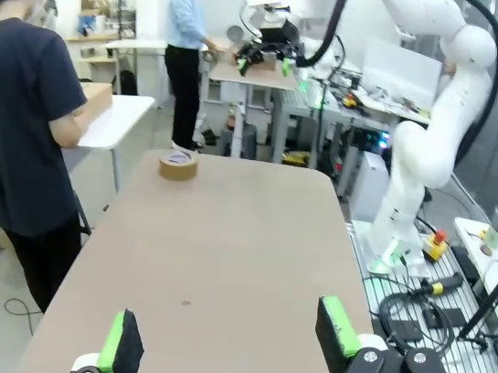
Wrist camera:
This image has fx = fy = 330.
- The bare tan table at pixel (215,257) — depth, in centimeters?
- 67.7 centimeters
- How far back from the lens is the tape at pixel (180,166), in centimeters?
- 88.0 centimeters
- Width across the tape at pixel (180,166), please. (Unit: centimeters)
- 10.4 centimeters
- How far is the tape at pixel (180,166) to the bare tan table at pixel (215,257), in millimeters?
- 309 millimeters
